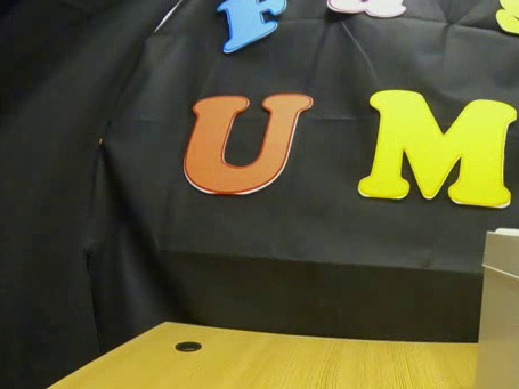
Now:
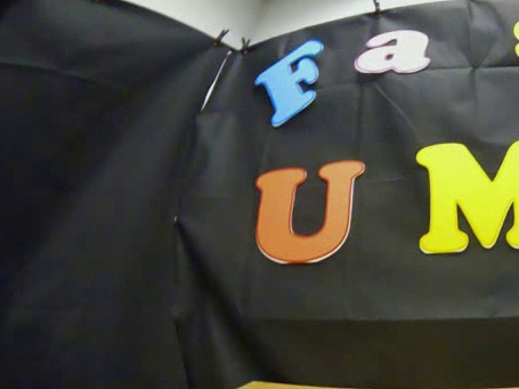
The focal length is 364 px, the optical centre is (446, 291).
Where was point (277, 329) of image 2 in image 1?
[196, 266]
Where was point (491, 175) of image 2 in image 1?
[443, 128]
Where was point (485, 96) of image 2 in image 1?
[453, 52]
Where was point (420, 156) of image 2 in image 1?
[374, 99]
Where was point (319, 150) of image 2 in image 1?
[268, 80]
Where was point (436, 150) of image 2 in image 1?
[392, 95]
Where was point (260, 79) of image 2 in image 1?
[224, 6]
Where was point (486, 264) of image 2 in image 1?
[424, 214]
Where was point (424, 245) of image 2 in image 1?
[363, 188]
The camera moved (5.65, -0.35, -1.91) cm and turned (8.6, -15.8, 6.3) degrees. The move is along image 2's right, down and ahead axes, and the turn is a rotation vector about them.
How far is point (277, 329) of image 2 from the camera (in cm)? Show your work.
Match in image 1: (196, 266)
Lens distortion: too large to triangulate
Estimated depth ≈ 75.6 cm
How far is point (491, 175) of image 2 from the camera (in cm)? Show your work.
Match in image 1: (443, 128)
Lens distortion: too large to triangulate
Estimated depth ≈ 76.2 cm
